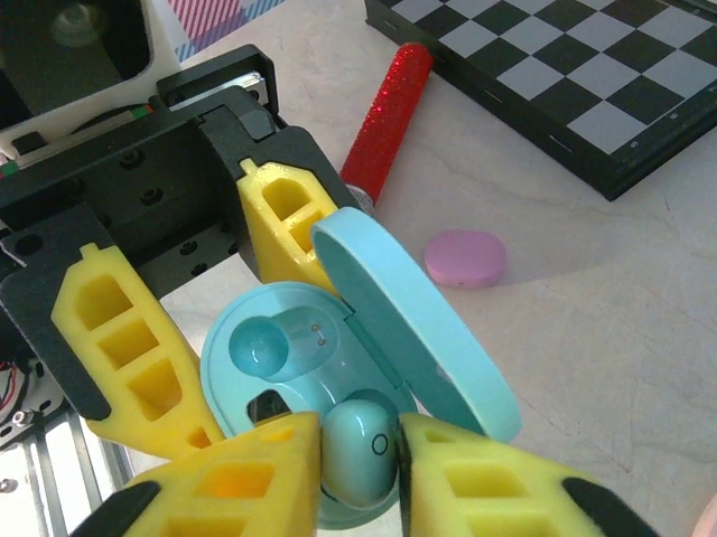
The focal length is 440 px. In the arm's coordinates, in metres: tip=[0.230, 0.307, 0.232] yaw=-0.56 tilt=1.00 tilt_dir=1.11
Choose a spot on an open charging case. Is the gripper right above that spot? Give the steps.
Open charging case: pixel (281, 341)
Spot straight below the gripper: (360, 435)
Gap right in the picture ≈ -0.019 m
Gap up in the picture ≈ 0.022 m
Picture right, in the arm's axes = (cos(yaw), sin(yaw)) = (cos(-0.56), sin(-0.56)) = (0.847, -0.531)
Picture up, in the arm's axes = (-sin(yaw), cos(yaw)) = (0.531, 0.847)
Move = gap right × picture right + gap up × picture up = -0.019 × (0.847, -0.531) + 0.022 × (0.531, 0.847) = (-0.004, 0.029) m
Target = tip + move = (0.230, 0.307) + (-0.004, 0.029) = (0.226, 0.336) m
Distance to move = √((-0.004)² + 0.029²) = 0.029 m
Lined up (within 0.02 m)? 0.029 ≥ 0.02, so no
